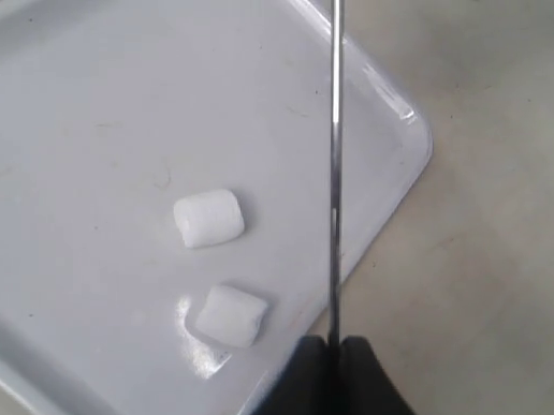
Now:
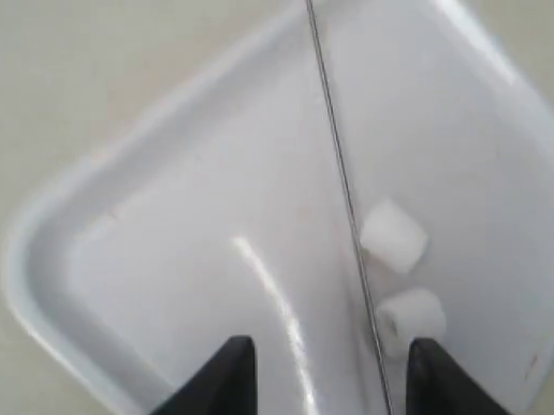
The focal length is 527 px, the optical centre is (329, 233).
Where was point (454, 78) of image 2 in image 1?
[269, 15]
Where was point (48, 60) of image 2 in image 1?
out of view
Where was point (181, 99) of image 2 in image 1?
out of view
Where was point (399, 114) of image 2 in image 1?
[208, 41]
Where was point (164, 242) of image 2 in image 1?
out of view
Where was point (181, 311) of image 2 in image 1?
out of view
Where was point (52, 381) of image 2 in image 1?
out of view
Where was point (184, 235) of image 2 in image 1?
out of view
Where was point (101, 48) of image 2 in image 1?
out of view
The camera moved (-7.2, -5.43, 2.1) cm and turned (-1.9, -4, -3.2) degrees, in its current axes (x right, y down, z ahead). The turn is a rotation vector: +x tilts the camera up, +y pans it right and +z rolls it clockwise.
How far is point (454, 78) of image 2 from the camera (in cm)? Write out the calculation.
In image 1: (269, 15)
Lens distortion: small
Without the rotation = (269, 15) rotated by (1.9, 4, 3.2) degrees = (318, -7)
Shift in x = 318 - 454 = -136 px
Pixels from centre = 318 - 329 = -11 px
Depth = (focal length × move right - pixels from centre × move ahead) / shift = (527 × (-7.2) - (-11) × 2.1) / (-136) = (-3794.4 - (-23.1)) / (-136) = -3771.3 / (-136) = 27.7 cm
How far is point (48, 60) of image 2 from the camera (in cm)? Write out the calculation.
In image 1: out of view, so can't triangulate
Depth ≈ 18.8 cm
